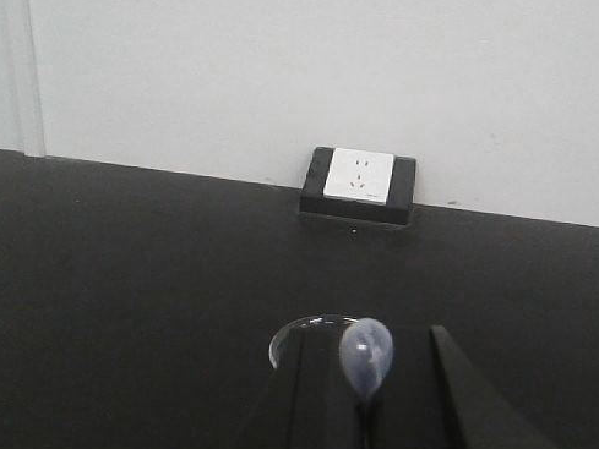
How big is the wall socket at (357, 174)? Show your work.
Real size ≈ 8.4 cm
Edges: (328, 171), (390, 179)
Apparent size = √((390 − 328)² + (179 − 171)²) = 63 px
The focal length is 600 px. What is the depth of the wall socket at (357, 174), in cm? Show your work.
Depth = focal length × real size ÷ apparent size = 600 × 8.4 ÷ 63 = 80.0 cm
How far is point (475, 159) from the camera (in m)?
0.825
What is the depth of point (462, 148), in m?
0.822
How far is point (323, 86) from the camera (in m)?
0.818
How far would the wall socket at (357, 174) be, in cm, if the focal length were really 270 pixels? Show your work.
Depth = focal length × real size ÷ apparent size = 270 × 8.4 ÷ 63 = 36.0 cm
